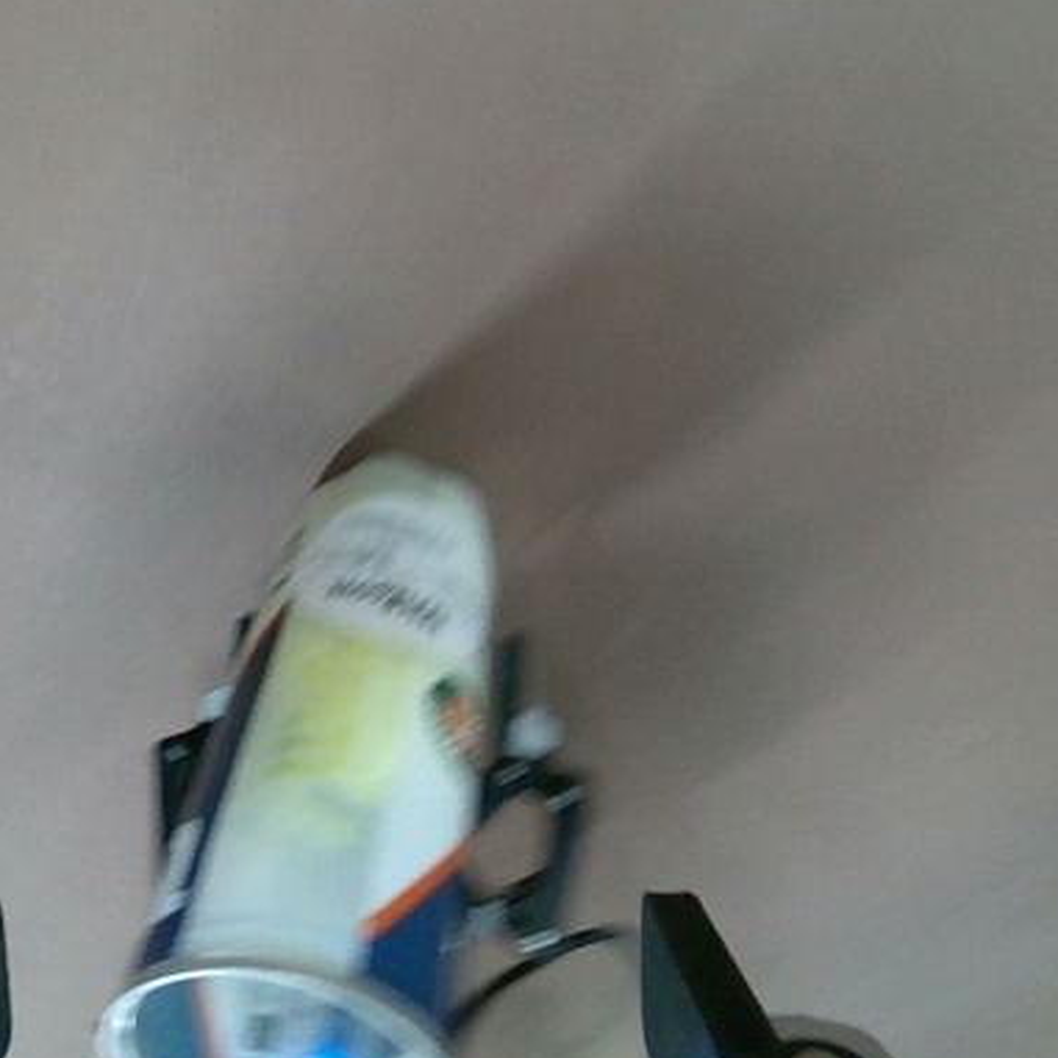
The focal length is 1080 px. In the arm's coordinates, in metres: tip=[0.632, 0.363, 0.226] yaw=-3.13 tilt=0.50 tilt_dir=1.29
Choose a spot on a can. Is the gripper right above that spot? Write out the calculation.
Can: at (337, 770)
Spot straight below the gripper: (467, 321)
Gap right in the picture ≈ -0.015 m
Gap up in the picture ≈ -0.051 m
Picture right, in the arm's axes = (cos(yaw), sin(yaw)) = (cos(-3.13), sin(-3.13)) = (-1.000, -0.012)
Picture up, in the arm's axes = (-sin(yaw), cos(yaw)) = (0.012, -1.000)
Move = gap right × picture right + gap up × picture up = -0.015 × (-1.000, -0.012) + (-0.051) × (0.012, -1.000) = (0.014, 0.051) m
Goal = tip + move = (0.632, 0.363) + (0.014, 0.051) = (0.646, 0.414) m
Distance to move = √(0.014² + 0.051²) = 0.053 m
Lined up (within 0.02 m)? 0.053 ≥ 0.02, so no
